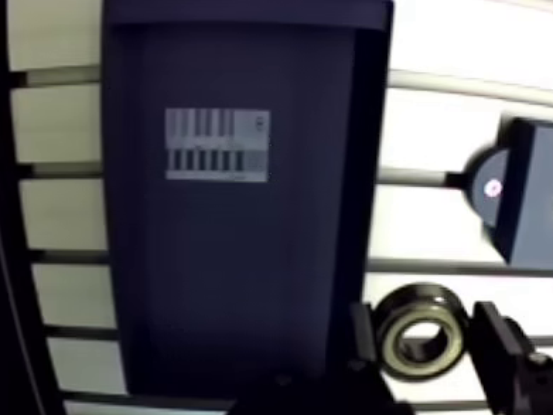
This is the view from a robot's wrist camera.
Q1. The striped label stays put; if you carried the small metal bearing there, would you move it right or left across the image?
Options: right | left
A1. left

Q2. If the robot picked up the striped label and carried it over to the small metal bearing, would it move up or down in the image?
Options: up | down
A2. down

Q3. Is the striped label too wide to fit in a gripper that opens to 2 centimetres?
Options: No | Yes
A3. Yes

